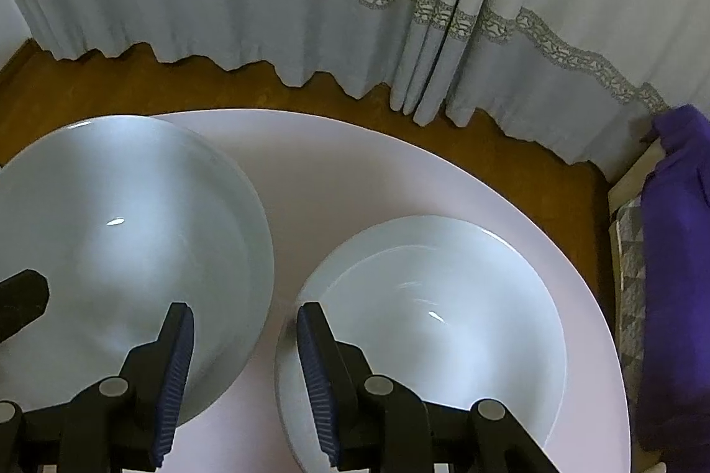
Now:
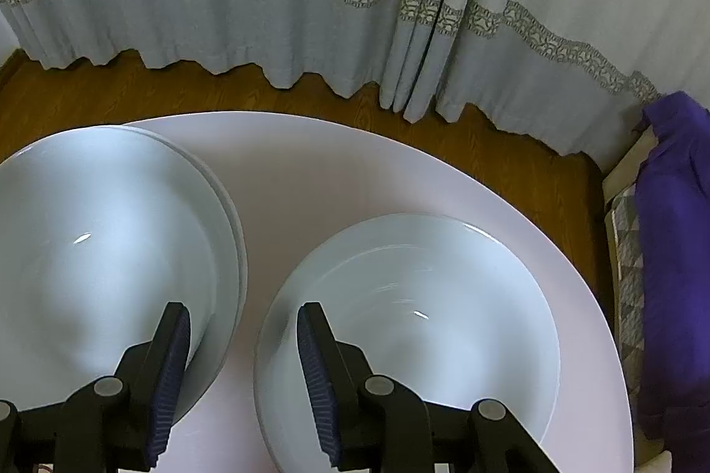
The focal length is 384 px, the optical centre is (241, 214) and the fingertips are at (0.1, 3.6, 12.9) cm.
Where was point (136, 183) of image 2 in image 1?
[162, 174]
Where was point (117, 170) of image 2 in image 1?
[142, 160]
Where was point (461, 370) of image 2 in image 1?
[471, 371]
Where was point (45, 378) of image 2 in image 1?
[72, 364]
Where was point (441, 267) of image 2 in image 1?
[457, 269]
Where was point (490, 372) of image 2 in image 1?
[499, 374]
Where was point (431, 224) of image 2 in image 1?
[448, 226]
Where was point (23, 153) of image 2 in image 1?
[45, 140]
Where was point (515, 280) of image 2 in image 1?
[525, 284]
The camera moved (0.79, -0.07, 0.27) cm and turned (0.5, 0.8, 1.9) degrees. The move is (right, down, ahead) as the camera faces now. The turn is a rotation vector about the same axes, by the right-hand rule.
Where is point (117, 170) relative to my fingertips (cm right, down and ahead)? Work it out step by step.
Match in image 1: (142, 160)
Lens distortion: too large to triangulate
Depth: about 14.2 cm
Right of the camera: about -4.8 cm
Down from the camera: about -1.7 cm
Offset = (right, down, depth) - fingertips = (-4.8, -1.7, 14.2) - (0.1, 3.6, 12.9) = (-4.9, -5.3, 1.3) cm
Between the fingers? no
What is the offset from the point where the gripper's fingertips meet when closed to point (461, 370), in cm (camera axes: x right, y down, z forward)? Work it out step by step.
Match in image 1: (471, 371)
Lens distortion: too large to triangulate
Depth: about 13.0 cm
Right of the camera: about 9.1 cm
Down from the camera: about 6.4 cm
Offset = (right, down, depth) - fingertips = (9.1, 6.4, 13.0) - (0.1, 3.6, 12.9) = (9.0, 2.8, 0.1) cm
Between the fingers? no
